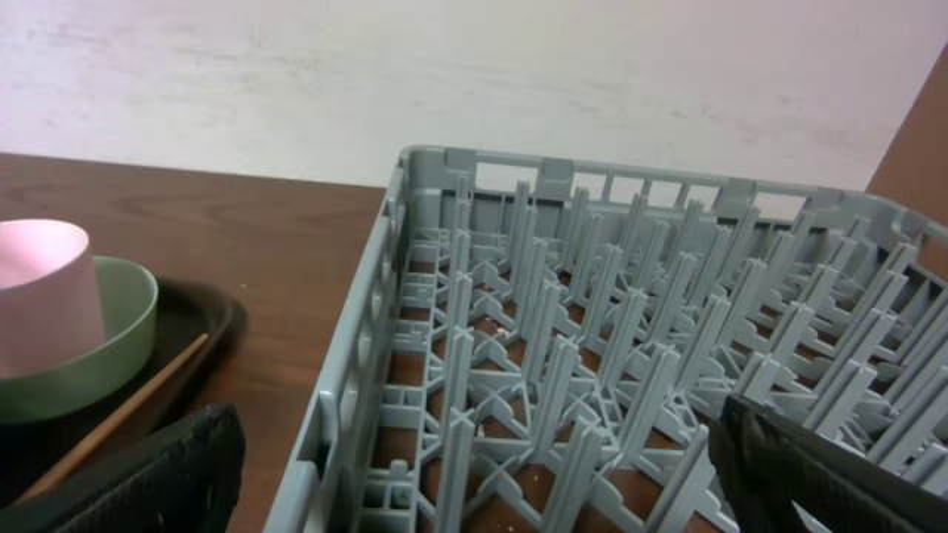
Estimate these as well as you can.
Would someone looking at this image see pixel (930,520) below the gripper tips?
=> Yes
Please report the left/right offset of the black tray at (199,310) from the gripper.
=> Left by 20.6cm
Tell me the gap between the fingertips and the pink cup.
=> 26.6cm
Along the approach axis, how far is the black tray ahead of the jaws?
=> 24.1cm
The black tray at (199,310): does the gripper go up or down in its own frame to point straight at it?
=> Down
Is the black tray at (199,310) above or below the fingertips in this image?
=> Above
